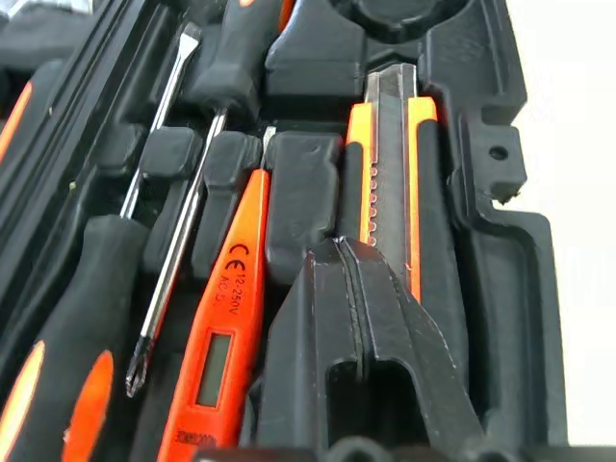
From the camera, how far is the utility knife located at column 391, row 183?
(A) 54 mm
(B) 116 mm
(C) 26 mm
B
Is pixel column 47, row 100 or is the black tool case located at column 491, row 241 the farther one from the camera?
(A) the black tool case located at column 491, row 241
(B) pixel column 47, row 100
B
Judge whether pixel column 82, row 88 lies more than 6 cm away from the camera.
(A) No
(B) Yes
B
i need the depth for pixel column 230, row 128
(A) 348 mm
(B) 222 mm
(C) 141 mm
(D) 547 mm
C
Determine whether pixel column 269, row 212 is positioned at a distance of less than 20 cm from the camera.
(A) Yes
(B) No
A
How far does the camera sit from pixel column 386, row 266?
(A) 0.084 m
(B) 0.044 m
A
